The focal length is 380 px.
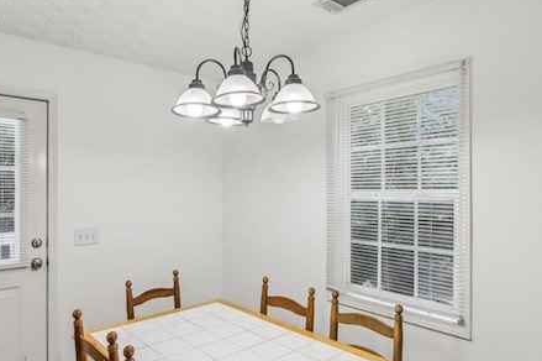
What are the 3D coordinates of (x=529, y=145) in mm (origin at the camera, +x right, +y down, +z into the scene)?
(1181, -160, 1847)

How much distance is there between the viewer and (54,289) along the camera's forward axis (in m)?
2.55

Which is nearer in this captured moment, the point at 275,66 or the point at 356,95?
the point at 356,95

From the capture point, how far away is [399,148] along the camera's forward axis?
2322 mm

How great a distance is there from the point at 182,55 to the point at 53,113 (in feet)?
3.38

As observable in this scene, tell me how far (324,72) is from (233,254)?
1.76m

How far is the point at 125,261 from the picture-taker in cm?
292

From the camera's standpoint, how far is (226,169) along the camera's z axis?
355cm

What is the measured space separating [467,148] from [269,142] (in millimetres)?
1497

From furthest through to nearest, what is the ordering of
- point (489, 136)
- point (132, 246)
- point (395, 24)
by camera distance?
1. point (132, 246)
2. point (395, 24)
3. point (489, 136)

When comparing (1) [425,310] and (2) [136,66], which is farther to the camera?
(2) [136,66]

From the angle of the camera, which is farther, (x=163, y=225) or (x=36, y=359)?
(x=163, y=225)

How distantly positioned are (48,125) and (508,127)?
280cm

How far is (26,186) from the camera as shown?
2485 mm

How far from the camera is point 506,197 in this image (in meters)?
1.90

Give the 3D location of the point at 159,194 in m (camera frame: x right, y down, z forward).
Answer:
(-0.95, 0.12, 3.15)

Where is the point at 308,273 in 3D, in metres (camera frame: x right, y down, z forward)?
(0.26, 0.68, 2.78)

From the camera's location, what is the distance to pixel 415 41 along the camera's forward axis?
2.26 meters

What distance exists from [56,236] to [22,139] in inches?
28.1

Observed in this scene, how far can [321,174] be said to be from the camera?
2704mm

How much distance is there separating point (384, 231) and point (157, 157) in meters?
1.90

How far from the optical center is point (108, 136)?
9.38 ft

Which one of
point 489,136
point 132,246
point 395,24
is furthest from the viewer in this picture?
point 132,246
